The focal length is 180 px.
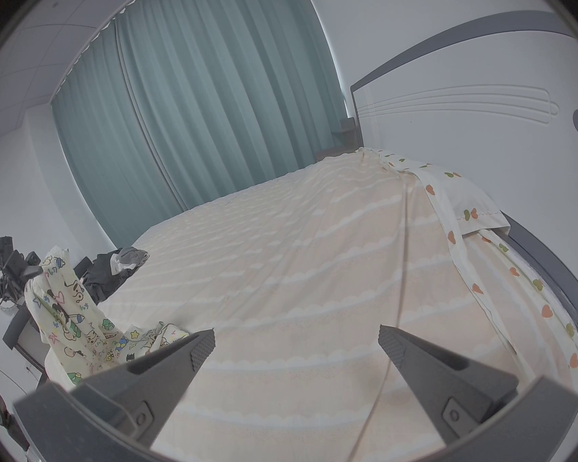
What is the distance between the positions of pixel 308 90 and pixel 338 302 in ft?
5.209

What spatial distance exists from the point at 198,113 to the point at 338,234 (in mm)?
1622

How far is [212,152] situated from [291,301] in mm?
1574

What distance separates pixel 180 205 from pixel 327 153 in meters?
1.526

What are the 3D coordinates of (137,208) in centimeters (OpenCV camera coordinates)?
(-180.5, -29.7, 172.0)

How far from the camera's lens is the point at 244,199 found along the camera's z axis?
1021mm

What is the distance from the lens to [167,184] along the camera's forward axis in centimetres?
158.9

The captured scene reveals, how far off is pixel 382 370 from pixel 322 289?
0.492 feet

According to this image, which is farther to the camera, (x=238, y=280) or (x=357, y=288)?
(x=238, y=280)

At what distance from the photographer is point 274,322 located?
26.9 centimetres

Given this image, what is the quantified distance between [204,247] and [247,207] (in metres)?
0.317

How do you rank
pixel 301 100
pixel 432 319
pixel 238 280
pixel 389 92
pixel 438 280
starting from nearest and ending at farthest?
pixel 432 319, pixel 438 280, pixel 238 280, pixel 389 92, pixel 301 100

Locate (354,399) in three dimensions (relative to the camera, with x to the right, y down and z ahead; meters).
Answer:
(0.075, 0.190, 0.142)

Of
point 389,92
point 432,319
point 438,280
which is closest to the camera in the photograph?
point 432,319

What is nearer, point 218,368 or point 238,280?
point 218,368

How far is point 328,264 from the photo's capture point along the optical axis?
307mm

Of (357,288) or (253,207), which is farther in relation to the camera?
(253,207)

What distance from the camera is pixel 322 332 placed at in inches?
8.99

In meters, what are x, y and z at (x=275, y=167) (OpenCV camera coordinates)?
(-0.123, -0.566, 1.530)

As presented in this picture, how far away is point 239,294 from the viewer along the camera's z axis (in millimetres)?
353

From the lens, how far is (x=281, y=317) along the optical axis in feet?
0.893

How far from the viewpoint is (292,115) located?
4.366 feet

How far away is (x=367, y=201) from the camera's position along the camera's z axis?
34.3cm
